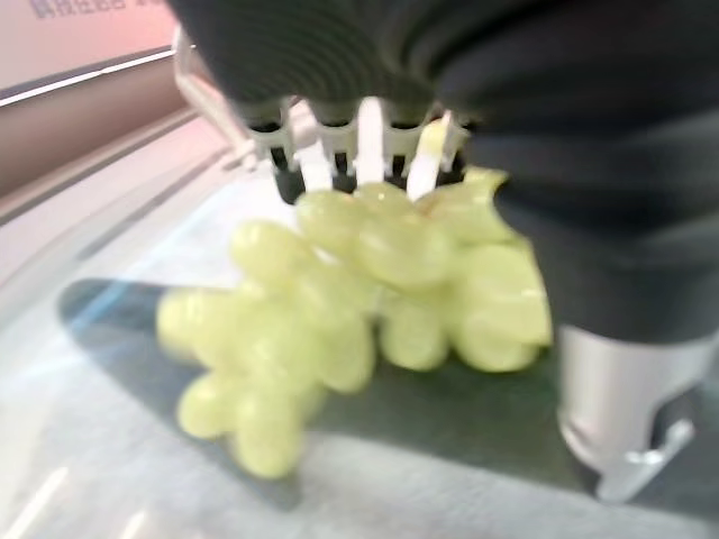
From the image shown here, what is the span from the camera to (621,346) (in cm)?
6.0

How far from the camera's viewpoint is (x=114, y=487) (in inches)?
4.59

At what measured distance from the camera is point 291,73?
76mm

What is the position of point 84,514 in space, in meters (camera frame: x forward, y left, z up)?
(0.111, 0.091, -0.071)

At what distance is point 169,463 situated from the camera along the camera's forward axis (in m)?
0.120

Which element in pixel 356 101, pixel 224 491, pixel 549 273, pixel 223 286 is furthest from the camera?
pixel 223 286

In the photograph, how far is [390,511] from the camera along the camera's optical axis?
0.097 meters

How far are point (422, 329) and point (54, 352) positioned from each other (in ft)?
0.608

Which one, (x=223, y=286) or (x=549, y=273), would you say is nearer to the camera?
(x=549, y=273)

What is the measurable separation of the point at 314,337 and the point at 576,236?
0.100 metres

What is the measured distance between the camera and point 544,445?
0.341ft

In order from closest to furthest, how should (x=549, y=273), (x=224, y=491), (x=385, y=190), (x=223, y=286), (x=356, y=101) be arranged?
(x=549, y=273) → (x=356, y=101) → (x=224, y=491) → (x=385, y=190) → (x=223, y=286)

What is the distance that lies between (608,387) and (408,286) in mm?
73

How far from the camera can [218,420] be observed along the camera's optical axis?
13.8cm

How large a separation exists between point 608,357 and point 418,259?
70 millimetres

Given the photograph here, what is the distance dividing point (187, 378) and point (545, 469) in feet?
0.445

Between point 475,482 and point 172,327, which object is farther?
point 172,327

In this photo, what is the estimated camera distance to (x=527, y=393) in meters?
0.116

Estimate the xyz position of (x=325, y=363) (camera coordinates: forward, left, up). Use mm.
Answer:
(139, 17, -28)

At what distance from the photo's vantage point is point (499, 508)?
94mm

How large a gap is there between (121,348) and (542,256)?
0.612ft

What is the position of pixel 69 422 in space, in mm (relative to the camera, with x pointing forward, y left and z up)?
(141, 121, -53)
